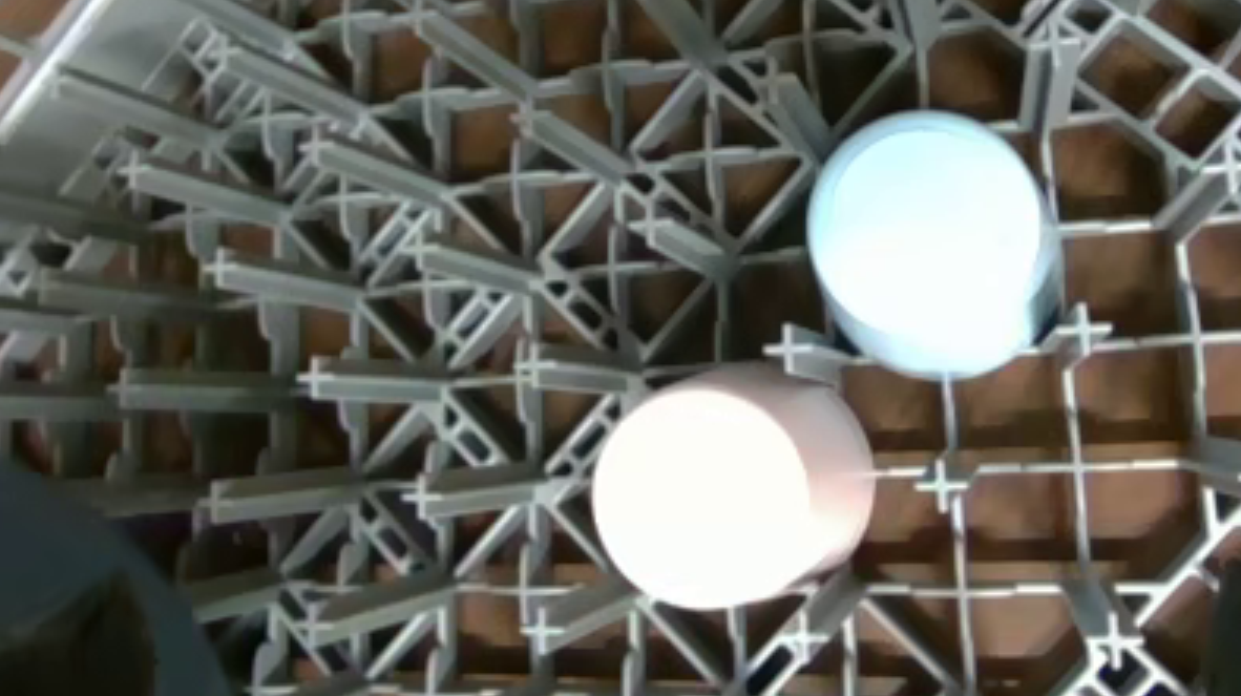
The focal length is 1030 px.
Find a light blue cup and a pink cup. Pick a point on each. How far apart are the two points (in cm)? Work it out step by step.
Light blue cup: at (930, 234), depth ≈ 25.2 cm
Pink cup: at (735, 489), depth ≈ 26.3 cm
Offset in the image plane ≈ 8.1 cm
Depth offset = 26.3 − 25.2 = 1.1 cm
Total distance = √(offset in the image plane² + depth offset²) = √(8.1² + 1.1²) = 8.2 cm
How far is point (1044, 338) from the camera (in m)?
0.333
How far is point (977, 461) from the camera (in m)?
0.333
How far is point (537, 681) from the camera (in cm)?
36.2
